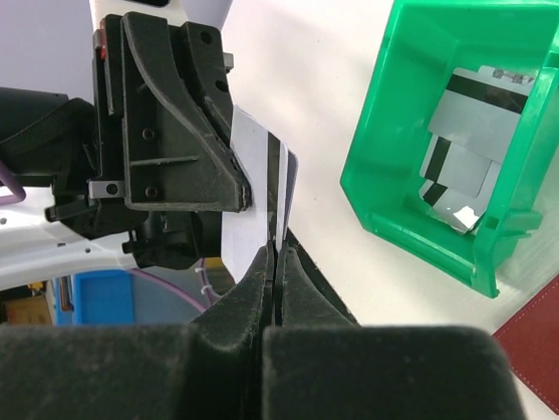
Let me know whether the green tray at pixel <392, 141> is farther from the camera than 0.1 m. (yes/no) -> Yes.
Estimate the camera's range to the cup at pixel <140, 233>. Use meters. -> Not in view.
